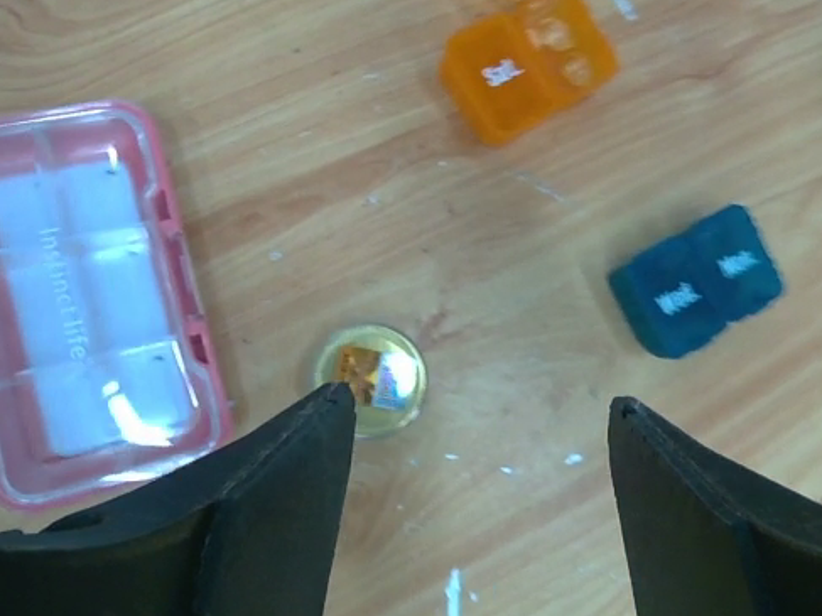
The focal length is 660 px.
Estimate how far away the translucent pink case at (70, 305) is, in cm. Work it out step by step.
Real span ≈ 11.4 cm
Edge pixels: (22, 115), (116, 484)
Span in pixels = sqrt((116 - 22)^2 + (484 - 115)^2) = 381 px
Distance from the camera = focal length * real span / span in pixels = 660 * 11.4 / 381 = 19.7 cm
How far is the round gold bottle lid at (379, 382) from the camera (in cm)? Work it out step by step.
Real span ≈ 4.0 cm
Edge pixels: (338, 330), (410, 421)
Span in pixels = sqrt((410 - 338)^2 + (421 - 330)^2) = 116 px
Distance from the camera = focal length * real span / span in pixels = 660 * 4.0 / 116 = 22.8 cm
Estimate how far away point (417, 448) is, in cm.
23.2
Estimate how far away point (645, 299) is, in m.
0.234
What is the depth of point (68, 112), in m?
0.198
